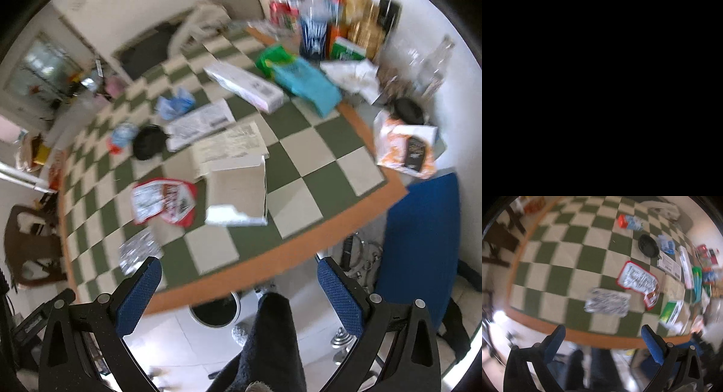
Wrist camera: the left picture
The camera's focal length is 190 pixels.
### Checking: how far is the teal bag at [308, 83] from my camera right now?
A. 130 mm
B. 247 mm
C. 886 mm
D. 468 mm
B

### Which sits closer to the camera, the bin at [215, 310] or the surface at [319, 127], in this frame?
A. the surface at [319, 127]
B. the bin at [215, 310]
A

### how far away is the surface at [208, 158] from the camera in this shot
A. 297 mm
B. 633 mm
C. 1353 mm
A

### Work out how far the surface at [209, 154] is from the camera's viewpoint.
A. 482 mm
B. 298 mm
B

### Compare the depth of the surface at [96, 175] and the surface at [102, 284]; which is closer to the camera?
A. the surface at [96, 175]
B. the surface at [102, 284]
B

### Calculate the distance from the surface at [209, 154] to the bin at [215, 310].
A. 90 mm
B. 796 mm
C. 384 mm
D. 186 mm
B

